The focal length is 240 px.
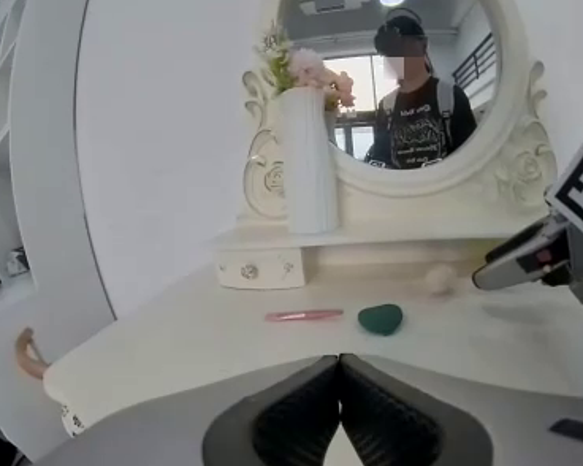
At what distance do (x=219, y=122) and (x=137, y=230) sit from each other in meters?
0.42

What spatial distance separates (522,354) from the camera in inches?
6.15

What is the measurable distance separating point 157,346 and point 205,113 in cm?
48.6

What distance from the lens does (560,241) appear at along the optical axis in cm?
13.6

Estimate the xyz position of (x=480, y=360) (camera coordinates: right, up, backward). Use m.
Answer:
(0.183, -0.128, -0.171)

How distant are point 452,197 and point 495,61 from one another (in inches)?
12.24

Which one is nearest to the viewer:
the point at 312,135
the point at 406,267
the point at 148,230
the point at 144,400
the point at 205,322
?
the point at 144,400

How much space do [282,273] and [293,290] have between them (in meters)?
0.04

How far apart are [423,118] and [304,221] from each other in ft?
1.06

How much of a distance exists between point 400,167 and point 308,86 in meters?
0.23

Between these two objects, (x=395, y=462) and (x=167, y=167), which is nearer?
(x=395, y=462)

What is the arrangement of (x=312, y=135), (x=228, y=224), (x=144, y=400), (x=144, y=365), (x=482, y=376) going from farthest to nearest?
1. (x=228, y=224)
2. (x=312, y=135)
3. (x=144, y=365)
4. (x=144, y=400)
5. (x=482, y=376)

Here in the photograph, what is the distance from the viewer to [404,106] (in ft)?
1.39

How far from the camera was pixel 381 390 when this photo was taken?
0.225 ft

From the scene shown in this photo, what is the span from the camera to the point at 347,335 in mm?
262

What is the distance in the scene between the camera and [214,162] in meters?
0.55

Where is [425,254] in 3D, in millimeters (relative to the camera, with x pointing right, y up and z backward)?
(261, -41, -418)

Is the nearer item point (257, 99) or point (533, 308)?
point (533, 308)

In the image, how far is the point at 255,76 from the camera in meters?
0.44

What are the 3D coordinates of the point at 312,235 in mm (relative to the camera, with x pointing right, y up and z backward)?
(34, -4, -385)

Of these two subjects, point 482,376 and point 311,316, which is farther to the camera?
point 311,316

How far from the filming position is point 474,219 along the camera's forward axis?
37.1cm

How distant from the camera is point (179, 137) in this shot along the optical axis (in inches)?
22.29
